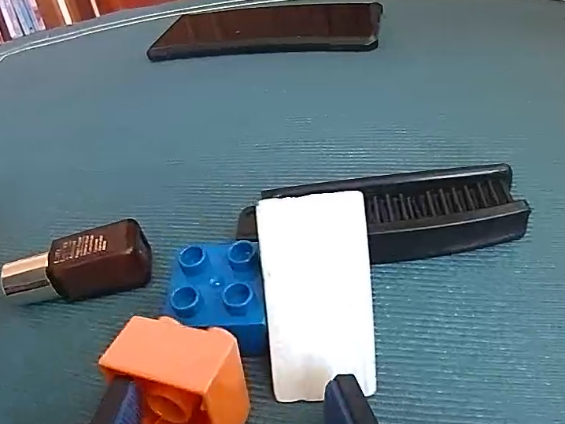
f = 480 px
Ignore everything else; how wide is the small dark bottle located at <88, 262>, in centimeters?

It measures about 2.5 cm.

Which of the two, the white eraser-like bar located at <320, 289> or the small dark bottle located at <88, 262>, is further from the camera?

The small dark bottle is further away.

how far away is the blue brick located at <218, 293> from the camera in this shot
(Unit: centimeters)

Its depth is about 14.2 cm.

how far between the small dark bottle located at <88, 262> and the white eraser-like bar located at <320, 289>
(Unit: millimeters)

Around 83 mm, point to point.

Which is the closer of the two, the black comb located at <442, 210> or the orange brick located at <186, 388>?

The orange brick, by the look of it.

